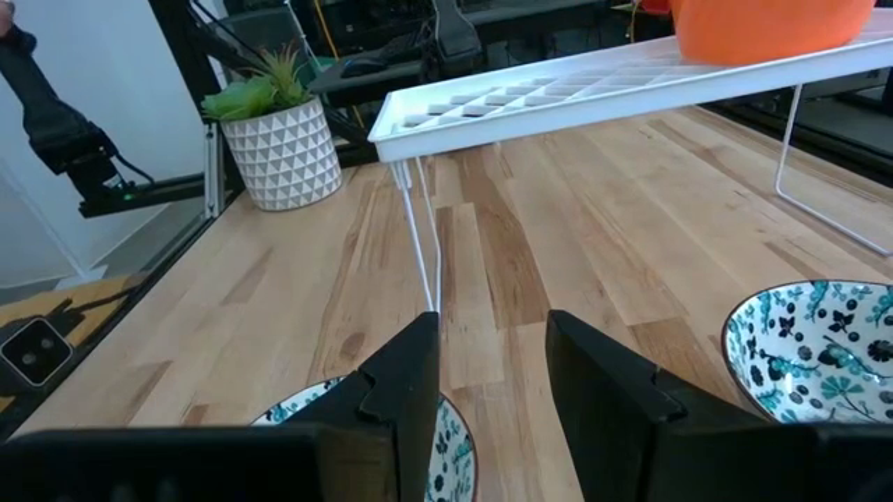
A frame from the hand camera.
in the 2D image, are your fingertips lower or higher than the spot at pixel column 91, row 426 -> Higher
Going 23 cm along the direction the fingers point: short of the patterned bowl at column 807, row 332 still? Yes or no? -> No
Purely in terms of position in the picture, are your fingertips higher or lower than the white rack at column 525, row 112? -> Lower
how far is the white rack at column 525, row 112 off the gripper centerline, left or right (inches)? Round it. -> Right 1 in
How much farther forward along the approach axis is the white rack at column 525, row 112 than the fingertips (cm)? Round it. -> 17 cm
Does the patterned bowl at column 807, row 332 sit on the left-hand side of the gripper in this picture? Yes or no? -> No
